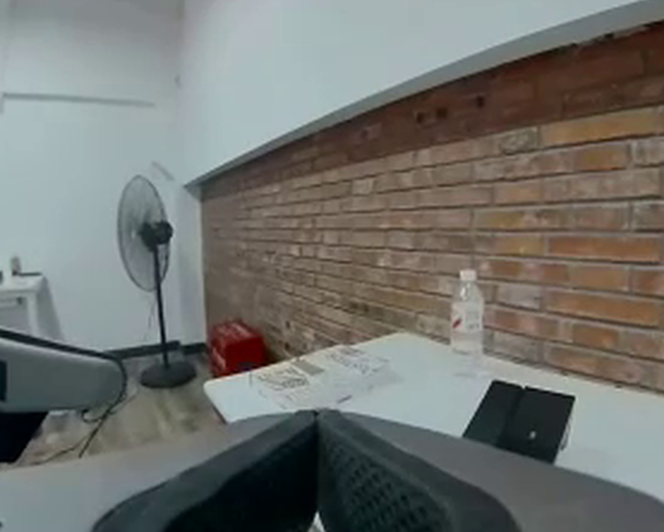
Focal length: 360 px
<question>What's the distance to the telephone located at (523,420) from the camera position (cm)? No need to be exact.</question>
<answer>43 cm</answer>
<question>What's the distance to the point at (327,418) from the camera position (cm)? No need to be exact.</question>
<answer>10 cm</answer>
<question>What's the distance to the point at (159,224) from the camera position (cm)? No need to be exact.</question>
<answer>233 cm</answer>
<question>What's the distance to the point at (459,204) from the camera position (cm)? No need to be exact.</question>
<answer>90 cm</answer>
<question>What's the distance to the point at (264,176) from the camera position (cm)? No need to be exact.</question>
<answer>184 cm</answer>
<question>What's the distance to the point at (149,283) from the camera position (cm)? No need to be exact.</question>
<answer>264 cm</answer>
